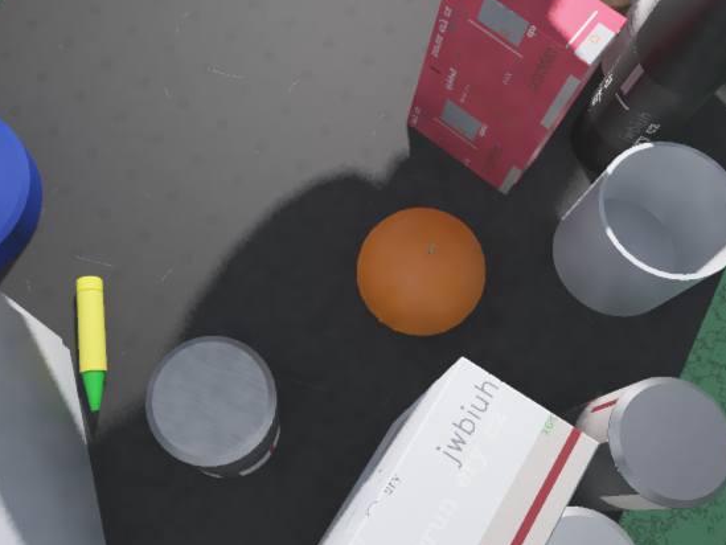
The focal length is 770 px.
Query: Looking at this photo, is the marker at (91, 339) farther from the camera than the can at (214, 406)? (yes/no)
Result: Yes
Query: Estimate the distance from the camera to the surface at (257, 402). Reply in plain English.
Result: The depth is 38.2 cm.
Query: Need depth of the mug at (655, 225) from the camera. Reply in plain English.
Result: Roughly 56.2 cm from the viewpoint.
Query: Range to the surface at (57, 218)? Reply in plain English.
Result: The camera is 52.9 cm from the surface at (57, 218).
Query: How far apart, point to point, are the mug at (655, 225) and the surface at (478, 472)? Reply in plain English.
Result: Around 34.0 cm.
